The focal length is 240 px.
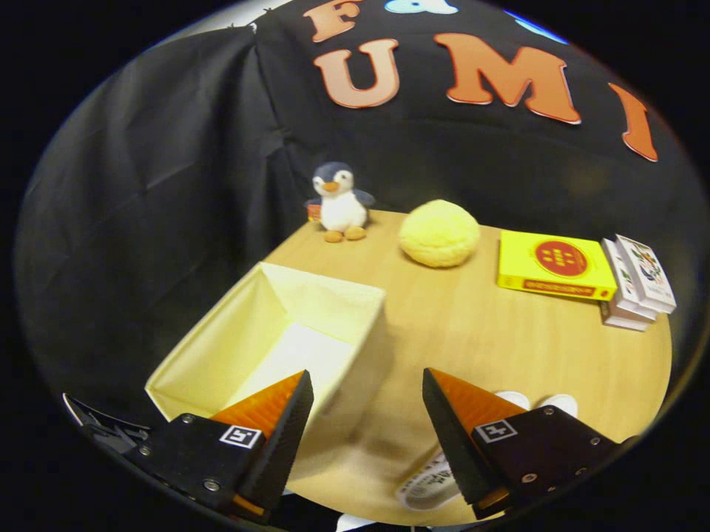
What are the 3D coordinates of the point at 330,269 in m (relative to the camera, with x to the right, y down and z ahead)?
(-0.055, 0.008, 0.536)

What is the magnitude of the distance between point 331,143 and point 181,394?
891mm

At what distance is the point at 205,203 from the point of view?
73.5cm

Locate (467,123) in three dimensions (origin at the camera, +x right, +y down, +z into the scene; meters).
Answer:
(0.286, -0.428, 0.473)

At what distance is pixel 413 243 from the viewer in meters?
0.465

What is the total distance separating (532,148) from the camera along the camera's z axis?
1.340 feet

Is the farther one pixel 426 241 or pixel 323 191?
pixel 323 191

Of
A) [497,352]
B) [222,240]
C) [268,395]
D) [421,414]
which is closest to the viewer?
[268,395]

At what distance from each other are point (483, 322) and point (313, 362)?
0.290 m

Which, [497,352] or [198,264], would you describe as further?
[198,264]

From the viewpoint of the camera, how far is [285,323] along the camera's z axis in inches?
15.75

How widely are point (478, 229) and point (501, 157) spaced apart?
272mm

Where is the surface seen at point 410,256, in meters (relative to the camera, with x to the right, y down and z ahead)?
(0.121, -0.024, 0.525)

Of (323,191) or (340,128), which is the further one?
(340,128)

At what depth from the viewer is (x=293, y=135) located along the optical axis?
79.9cm

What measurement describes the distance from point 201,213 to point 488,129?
94.6cm

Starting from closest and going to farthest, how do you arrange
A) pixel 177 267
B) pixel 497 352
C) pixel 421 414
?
pixel 421 414 < pixel 497 352 < pixel 177 267

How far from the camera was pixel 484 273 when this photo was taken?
44.4cm

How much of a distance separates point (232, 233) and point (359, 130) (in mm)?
645

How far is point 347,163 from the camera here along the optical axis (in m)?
0.785

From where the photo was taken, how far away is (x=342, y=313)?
12.06 inches

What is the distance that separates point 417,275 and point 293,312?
25.3cm

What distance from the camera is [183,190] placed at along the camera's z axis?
2.116 feet
